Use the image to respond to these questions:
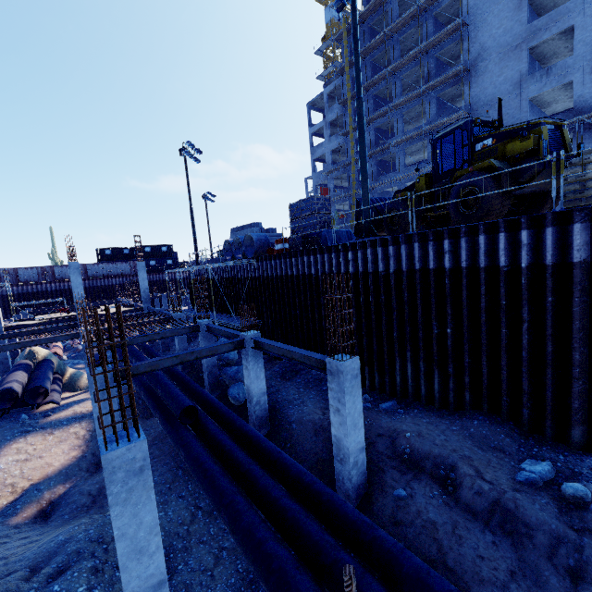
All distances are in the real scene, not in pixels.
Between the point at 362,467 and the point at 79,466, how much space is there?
37.8ft

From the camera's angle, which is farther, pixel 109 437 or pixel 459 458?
pixel 459 458

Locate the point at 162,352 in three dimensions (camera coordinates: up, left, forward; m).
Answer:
(-4.50, 10.58, 23.42)

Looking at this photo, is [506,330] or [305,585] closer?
[305,585]

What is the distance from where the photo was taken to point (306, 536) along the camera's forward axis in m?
5.85

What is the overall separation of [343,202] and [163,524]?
41884mm

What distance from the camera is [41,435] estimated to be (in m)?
13.1

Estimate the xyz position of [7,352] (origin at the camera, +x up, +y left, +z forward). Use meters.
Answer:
(-4.21, 21.31, 21.89)

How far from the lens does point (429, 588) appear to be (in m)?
4.74

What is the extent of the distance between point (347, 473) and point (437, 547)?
2.30 m

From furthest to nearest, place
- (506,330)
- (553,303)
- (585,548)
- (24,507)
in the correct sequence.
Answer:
(24,507), (506,330), (553,303), (585,548)

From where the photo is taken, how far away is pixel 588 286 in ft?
22.7

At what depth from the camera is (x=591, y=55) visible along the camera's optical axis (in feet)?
73.1

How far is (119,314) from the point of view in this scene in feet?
14.5

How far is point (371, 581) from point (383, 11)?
153 feet

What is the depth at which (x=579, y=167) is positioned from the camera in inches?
294

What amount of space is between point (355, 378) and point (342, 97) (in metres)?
45.1

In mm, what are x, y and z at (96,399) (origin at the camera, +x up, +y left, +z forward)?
(-1519, 2936, 4359)

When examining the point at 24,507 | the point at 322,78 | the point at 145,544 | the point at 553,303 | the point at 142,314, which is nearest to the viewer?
the point at 145,544

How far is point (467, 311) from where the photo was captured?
9031 millimetres

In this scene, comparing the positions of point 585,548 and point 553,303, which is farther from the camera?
point 553,303

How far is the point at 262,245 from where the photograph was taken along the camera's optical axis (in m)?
19.9

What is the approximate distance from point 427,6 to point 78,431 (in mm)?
44510
